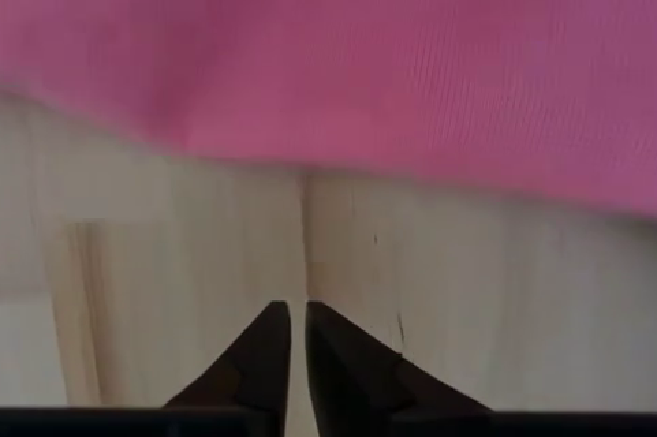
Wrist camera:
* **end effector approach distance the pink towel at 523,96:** 3.9 cm.
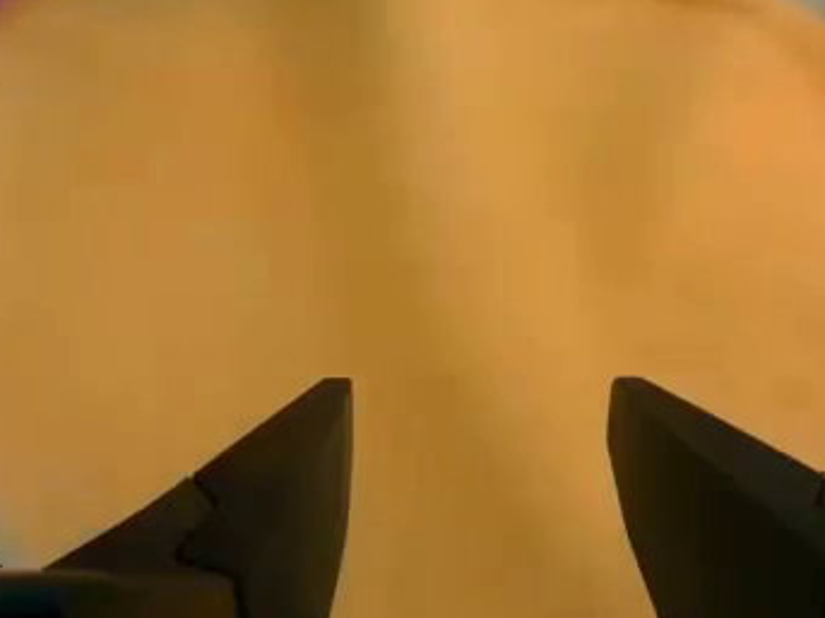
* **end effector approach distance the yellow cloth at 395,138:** 7.9 cm.
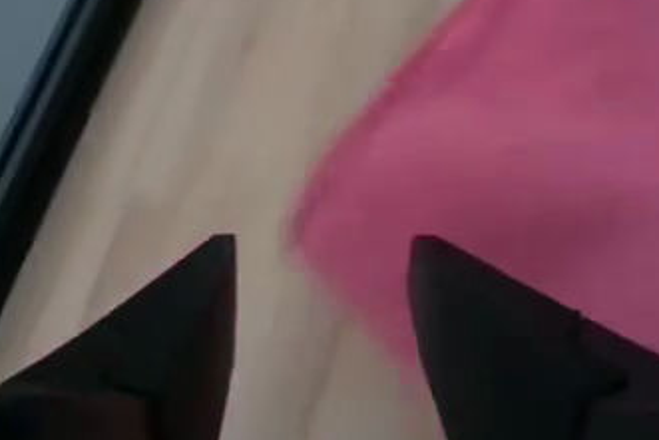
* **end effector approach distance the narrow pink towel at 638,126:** 4.1 cm.
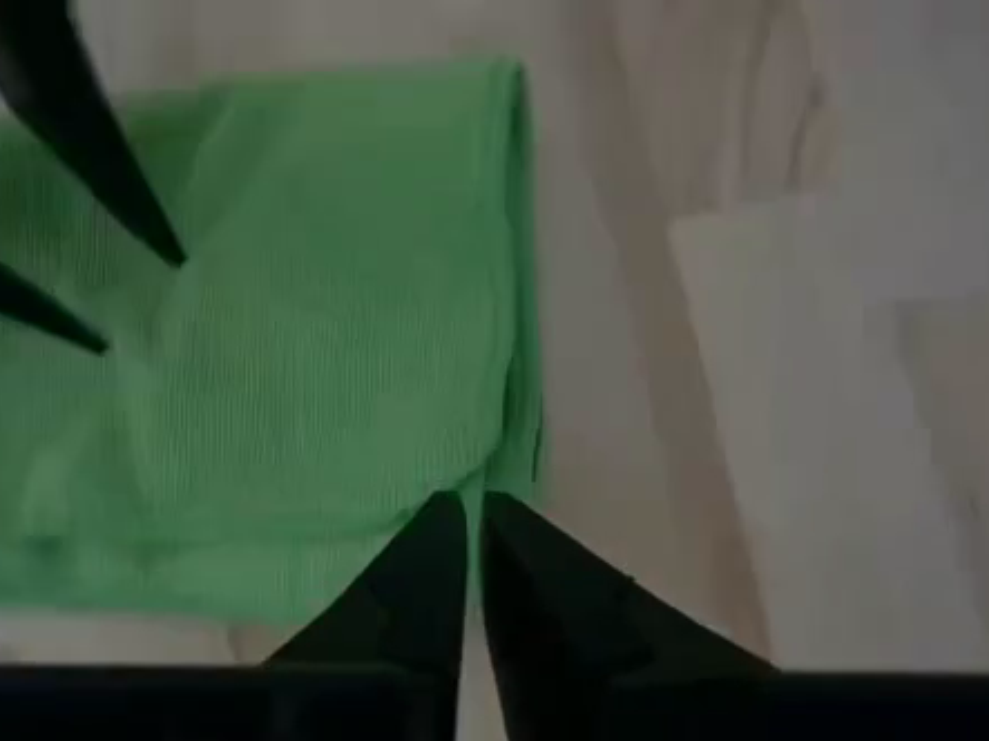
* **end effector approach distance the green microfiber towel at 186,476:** 8.5 cm.
